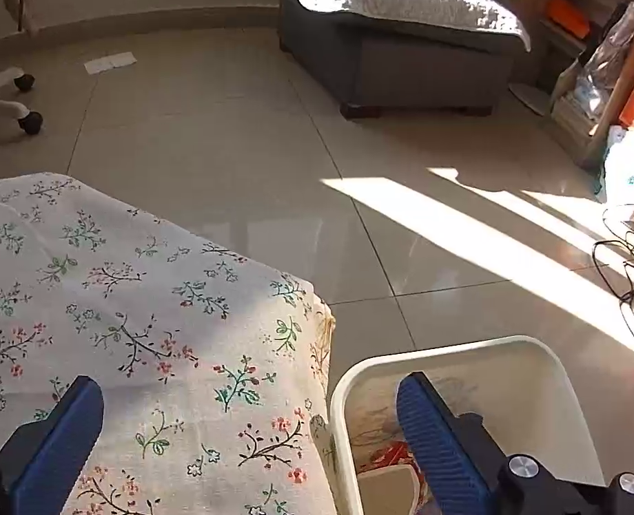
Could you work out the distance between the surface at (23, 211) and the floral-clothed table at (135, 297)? 17.9 centimetres
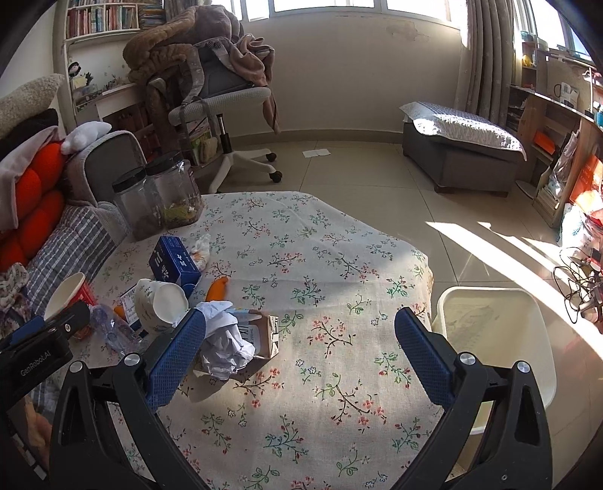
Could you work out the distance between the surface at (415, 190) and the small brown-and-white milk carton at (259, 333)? 104.4 centimetres
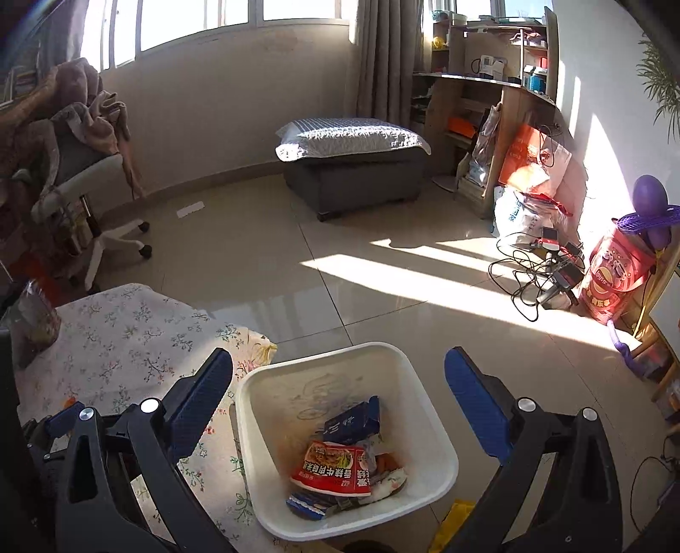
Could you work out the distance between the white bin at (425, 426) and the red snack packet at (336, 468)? 15.9 centimetres
